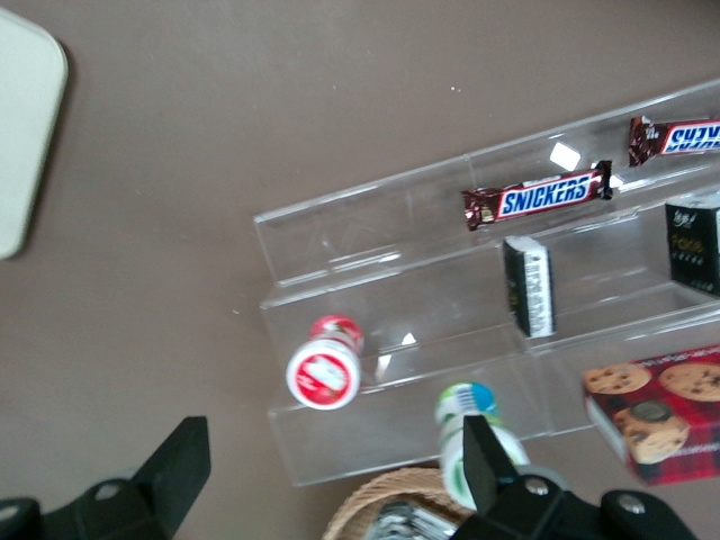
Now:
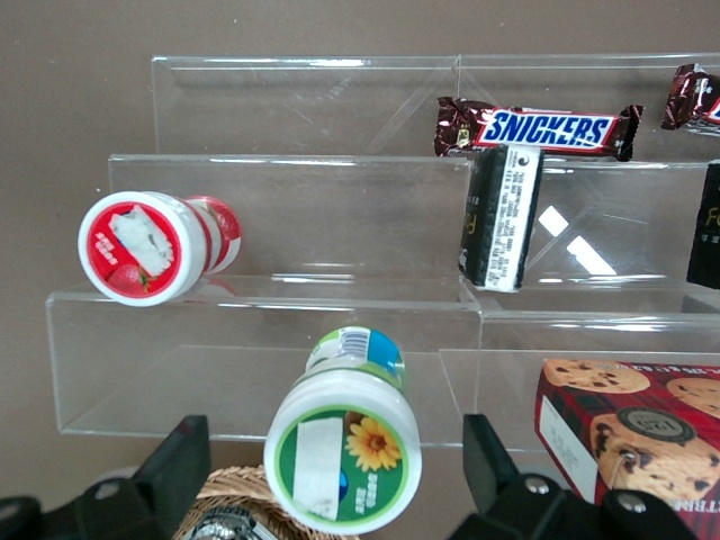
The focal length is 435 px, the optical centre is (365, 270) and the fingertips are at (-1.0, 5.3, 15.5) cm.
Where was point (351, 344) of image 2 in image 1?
[464, 400]
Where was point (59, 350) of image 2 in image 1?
[283, 440]
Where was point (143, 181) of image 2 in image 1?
[288, 316]
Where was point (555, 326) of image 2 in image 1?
[584, 346]
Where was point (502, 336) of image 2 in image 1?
[552, 363]
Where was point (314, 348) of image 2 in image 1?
[438, 402]
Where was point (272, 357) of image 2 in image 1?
[413, 412]
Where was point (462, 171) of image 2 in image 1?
[495, 252]
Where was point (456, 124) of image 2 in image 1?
[478, 208]
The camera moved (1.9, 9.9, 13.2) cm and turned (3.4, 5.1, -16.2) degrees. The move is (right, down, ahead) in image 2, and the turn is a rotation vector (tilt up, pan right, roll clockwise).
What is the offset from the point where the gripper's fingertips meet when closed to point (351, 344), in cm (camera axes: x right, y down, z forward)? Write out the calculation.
Match in image 1: (464, 400)
Lens distortion: small
Without the rotation = (464, 400) rotated by (-3.4, -5.1, 16.2) degrees = (382, 444)
Disparity in y = 444 − 344 = 100 px
Pixels from centre = 444 − 270 = 174 px
Depth = (focal length × move down − pixels from centre × move ahead) / disparity = (435 × 9.9 − 174 × 13.2) / 100 = (4306.5 − 2296.8) / 100 = 2009.7 / 100 = 20.1 cm
Right of the camera = (x − centre x) × depth / focal length = (351 − 365) × 20.1 / 435 = -0.6 cm
Down from the camera = (y − centre y) × depth / focal length = (344 − 270) × 20.1 / 435 = 3.4 cm
Offset = (right, down, depth) − fingertips = (-0.6, 3.4, 20.1) − (-1.0, 5.3, 15.5) = (0.4, -1.9, 4.6) cm
Between the fingers? no
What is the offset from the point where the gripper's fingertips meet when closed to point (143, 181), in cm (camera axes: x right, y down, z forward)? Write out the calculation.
Match in image 1: (288, 316)
Lens distortion: small
Without the rotation = (288, 316) rotated by (-3.4, -5.1, 16.2) degrees = (233, 314)
Disparity in y = 314 − 181 = 133 px
Pixels from centre = 314 − 270 = 44 px
Depth = (focal length × move down − pixels from centre × move ahead) / disparity = (435 × 9.9 − 44 × 13.2) / 133 = (4306.5 − 580.8) / 133 = 3725.7 / 133 = 28.0 cm
Right of the camera = (x − centre x) × depth / focal length = (143 − 365) × 28.0 / 435 = -14.3 cm
Down from the camera = (y − centre y) × depth / focal length = (181 − 270) × 28.0 / 435 = -5.7 cm
Offset = (right, down, depth) − fingertips = (-14.3, -5.7, 28.0) − (-1.0, 5.3, 15.5) = (-13.3, -11.0, 12.5) cm
Between the fingers? no
